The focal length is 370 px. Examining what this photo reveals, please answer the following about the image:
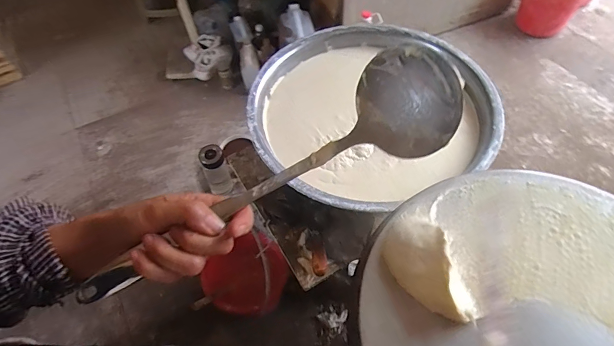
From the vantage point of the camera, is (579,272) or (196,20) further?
(196,20)

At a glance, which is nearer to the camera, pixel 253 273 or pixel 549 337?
pixel 549 337

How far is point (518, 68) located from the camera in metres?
1.81

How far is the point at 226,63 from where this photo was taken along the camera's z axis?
1.71m

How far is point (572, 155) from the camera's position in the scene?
1.50m

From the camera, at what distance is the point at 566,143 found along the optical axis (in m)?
1.53

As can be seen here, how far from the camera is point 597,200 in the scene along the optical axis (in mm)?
461

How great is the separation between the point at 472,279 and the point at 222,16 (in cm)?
182.3

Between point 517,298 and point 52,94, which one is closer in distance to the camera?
point 517,298

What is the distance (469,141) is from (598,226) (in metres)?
0.39

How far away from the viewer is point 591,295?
394 mm

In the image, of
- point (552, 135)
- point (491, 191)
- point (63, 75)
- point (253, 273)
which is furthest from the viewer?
point (63, 75)

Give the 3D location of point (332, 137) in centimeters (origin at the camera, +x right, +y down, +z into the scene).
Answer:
(5.6, -7.8, 81.2)

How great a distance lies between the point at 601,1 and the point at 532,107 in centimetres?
96.0

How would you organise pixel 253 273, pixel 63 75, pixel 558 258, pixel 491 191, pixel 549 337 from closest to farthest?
pixel 549 337
pixel 558 258
pixel 491 191
pixel 253 273
pixel 63 75

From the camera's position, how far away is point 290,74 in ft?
3.03

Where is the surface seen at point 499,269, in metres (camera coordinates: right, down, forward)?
(0.221, 0.110, 0.422)

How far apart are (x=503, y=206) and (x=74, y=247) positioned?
0.47m

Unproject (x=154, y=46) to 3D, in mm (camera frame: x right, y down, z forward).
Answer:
(-744, -616, 1796)

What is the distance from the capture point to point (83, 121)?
1602mm

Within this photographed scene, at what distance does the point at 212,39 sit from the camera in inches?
67.48

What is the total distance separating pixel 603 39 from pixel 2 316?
248.1cm

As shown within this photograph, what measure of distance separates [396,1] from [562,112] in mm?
897
